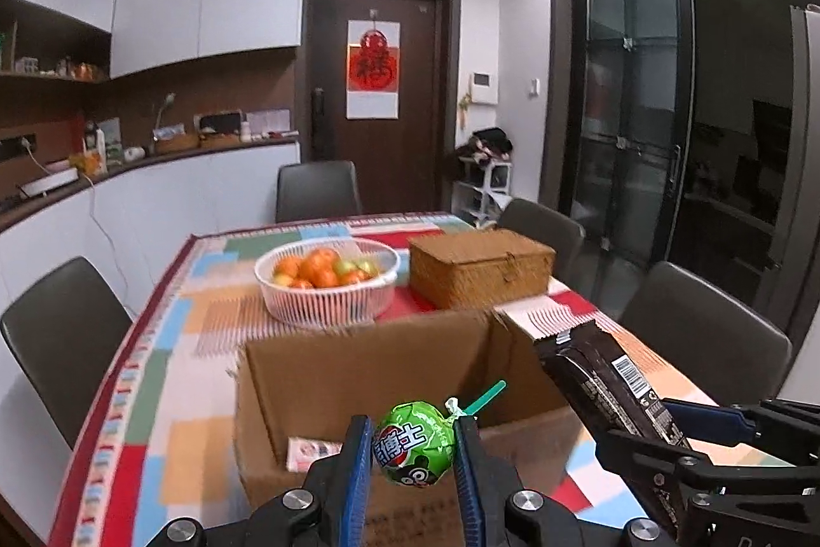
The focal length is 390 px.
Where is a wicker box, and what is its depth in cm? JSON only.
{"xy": [464, 270], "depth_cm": 63.3}
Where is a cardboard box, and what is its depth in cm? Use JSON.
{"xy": [297, 385], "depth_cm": 33.2}
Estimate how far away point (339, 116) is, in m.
2.17
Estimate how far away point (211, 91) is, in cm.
167.3
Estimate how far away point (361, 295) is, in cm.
60.2
